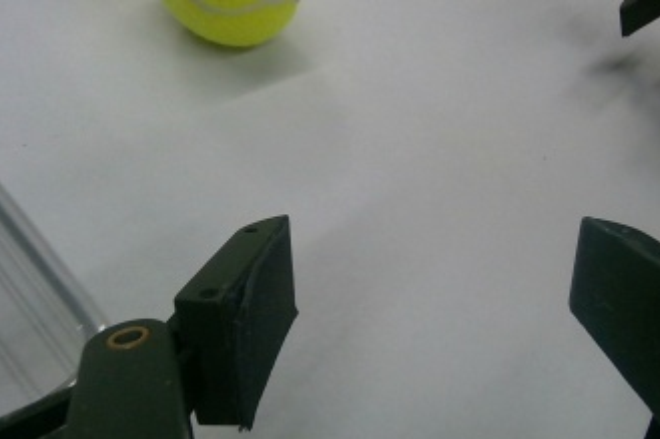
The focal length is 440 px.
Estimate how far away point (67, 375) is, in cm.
12.9
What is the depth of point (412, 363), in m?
0.168
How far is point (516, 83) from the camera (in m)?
0.286
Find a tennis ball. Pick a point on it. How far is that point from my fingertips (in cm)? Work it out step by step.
Where the fingertips would meet: at (428, 248), depth: about 11.2 cm
Tennis ball: at (233, 23), depth: about 18.2 cm
Forward = object depth - fingertip depth = 18.2 - 11.2 = 7.0 cm
Right of the fingertips: about -7.5 cm
Down from the fingertips: about -9.4 cm
Total distance = sqrt(forward^2 + right^2 + down^2) = sqrt(7.0^2 + (-7.5)^2 + (-9.4)^2) = 13.9 cm
